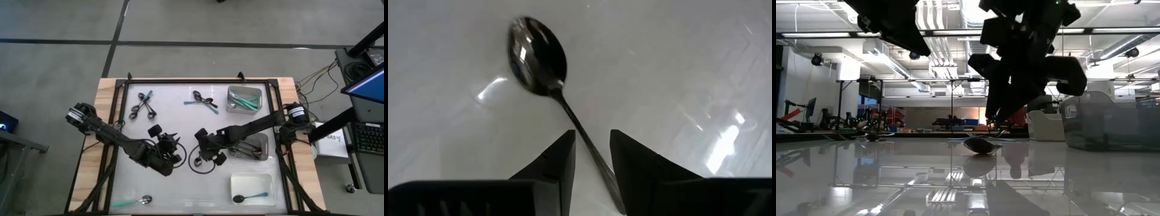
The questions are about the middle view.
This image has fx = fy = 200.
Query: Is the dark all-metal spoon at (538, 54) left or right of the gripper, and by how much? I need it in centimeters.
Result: left 4.0 centimeters
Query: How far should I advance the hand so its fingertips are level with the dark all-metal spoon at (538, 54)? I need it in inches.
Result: 1.7 inches
